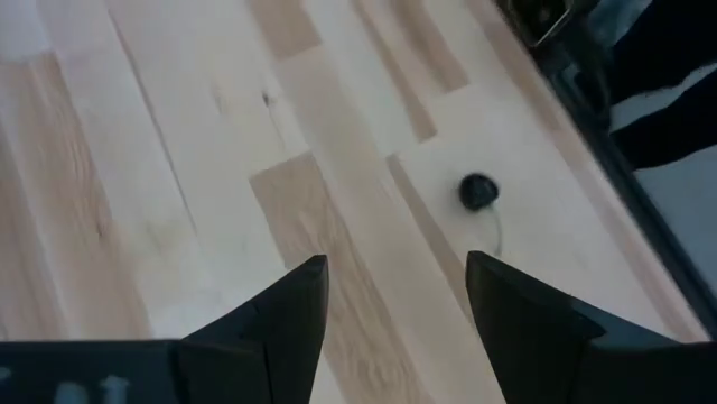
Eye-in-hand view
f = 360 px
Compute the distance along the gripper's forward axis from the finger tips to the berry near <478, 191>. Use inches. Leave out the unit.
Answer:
5
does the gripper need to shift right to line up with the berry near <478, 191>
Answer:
yes
